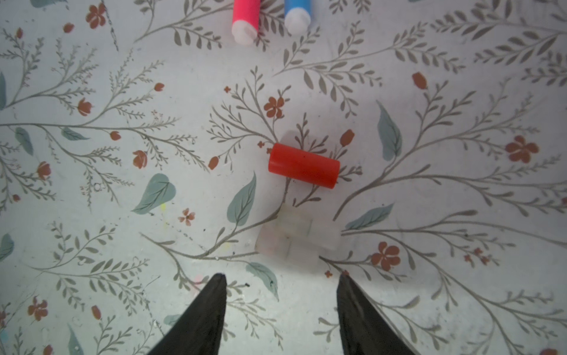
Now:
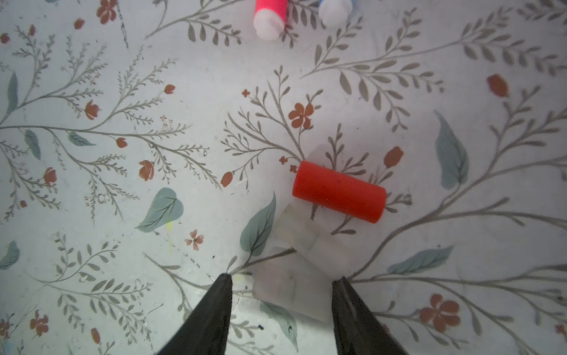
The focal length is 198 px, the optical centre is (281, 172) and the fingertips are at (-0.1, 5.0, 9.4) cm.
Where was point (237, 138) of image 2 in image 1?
[221, 127]
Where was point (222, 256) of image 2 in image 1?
[212, 228]
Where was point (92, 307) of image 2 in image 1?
[92, 287]
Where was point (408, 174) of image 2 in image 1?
[358, 151]
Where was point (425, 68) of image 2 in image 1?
[368, 68]
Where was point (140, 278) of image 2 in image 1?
[138, 255]
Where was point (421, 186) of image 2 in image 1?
[368, 159]
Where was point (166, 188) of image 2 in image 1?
[159, 174]
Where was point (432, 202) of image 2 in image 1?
[376, 171]
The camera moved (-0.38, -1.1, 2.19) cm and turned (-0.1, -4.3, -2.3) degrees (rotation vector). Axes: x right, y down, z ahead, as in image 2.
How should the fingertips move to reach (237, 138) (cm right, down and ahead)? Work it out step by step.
In image 1: (221, 127)
Lens distortion: small, but non-square pixels can throw off triangulation
Depth by eye ≈ 10.8 cm
Right of the camera ≈ -2.4 cm
Down from the camera ≈ -1.7 cm
From the fingertips = (right, down, depth) - fingertips = (-2.4, -1.7, 10.8) - (-0.1, 5.0, 9.4) = (-2.3, -6.7, 1.4) cm
If I closed now, would that point be between the fingertips? no
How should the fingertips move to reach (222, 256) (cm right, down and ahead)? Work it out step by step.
In image 1: (212, 228)
Lens distortion: small
With the camera's turn undone = (212, 228) rotated by (0.1, 4.3, 2.3) degrees = (226, 224)
Shift in y = 224 - 256 = -32 px
Pixels from centre = 224 - 172 = 52 px
Depth = (focal length · move down - pixels from centre · move ahead) / shift = (198 · (-1.1) - 52 · 2.19) / (-32) = (-217.8 - 113.88) / (-32) = -331.68 / (-32) = 10.4 cm
Right of the camera ≈ -3.1 cm
Down from the camera ≈ 4.1 cm
From the fingertips = (right, down, depth) - fingertips = (-3.1, 4.1, 10.4) - (-0.1, 5.0, 9.4) = (-3.0, -0.9, 1.0) cm
If I closed now, would that point be between the fingertips? maybe
